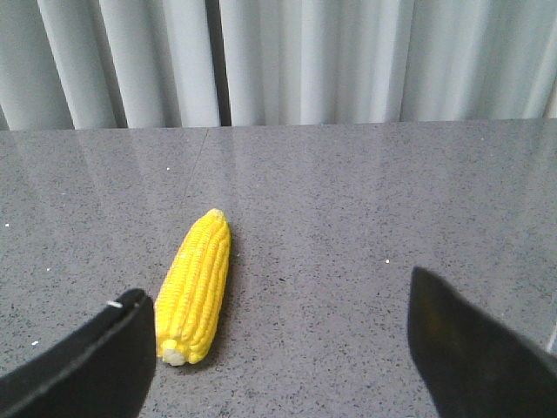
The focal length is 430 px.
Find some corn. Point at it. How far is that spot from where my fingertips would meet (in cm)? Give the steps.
Where the fingertips would meet: at (286, 316), depth ≈ 11.7 cm
Corn: at (188, 302), depth ≈ 32.3 cm
Ahead = object depth − fingertip depth = 32.3 − 11.7 = 20.6 cm
Right of the fingertips ≈ -6.9 cm
Down from the fingertips ≈ 4.6 cm
Straight-line distance = √(ahead² + right² + down²) = √(20.6² + (-6.9)² + 4.6²) = 22.2 cm
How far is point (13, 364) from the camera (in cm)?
33.7
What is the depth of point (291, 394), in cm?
31.0
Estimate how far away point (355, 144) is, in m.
0.645
